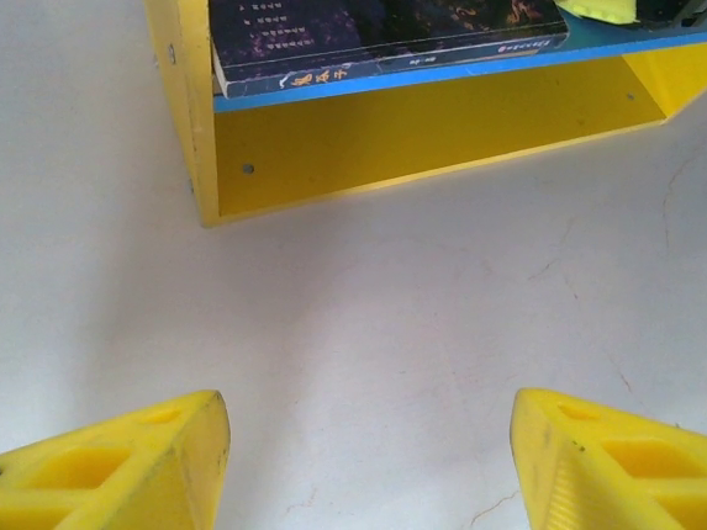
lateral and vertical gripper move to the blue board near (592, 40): right: 16 cm, up: 5 cm
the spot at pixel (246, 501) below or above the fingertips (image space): below
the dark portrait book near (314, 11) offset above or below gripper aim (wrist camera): up: 7 cm
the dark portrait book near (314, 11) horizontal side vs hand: left
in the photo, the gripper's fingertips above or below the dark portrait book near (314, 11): below
